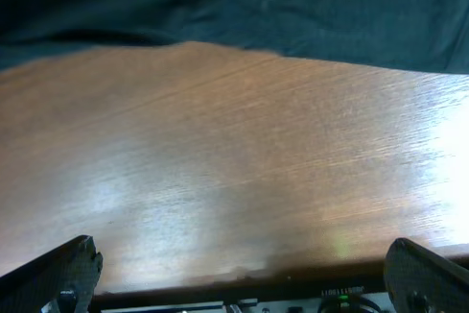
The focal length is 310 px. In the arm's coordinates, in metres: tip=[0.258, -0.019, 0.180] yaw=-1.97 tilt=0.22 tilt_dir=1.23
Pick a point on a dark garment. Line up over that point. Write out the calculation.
Dark garment: pixel (403, 18)
Going straight down, the gripper lands at: (291, 86)
Offset right in the picture ≈ 0.075 m
Offset up in the picture ≈ 0.056 m
Picture right, in the arm's axes = (cos(yaw), sin(yaw)) = (cos(-1.97), sin(-1.97)) = (-0.389, -0.921)
Picture up, in the arm's axes = (-sin(yaw), cos(yaw)) = (0.921, -0.389)
Move = offset right · picture right + offset up · picture up = 0.075 · (-0.389, -0.921) + 0.056 · (0.921, -0.389) = (0.022, -0.091) m
Target = tip + move = (0.258, -0.019) + (0.022, -0.091) = (0.280, -0.110) m
Distance to move = √(0.022² + (-0.091)²) = 0.094 m
Lined up to begin with (within 0.02 m)? 0.094 ≥ 0.02, so no
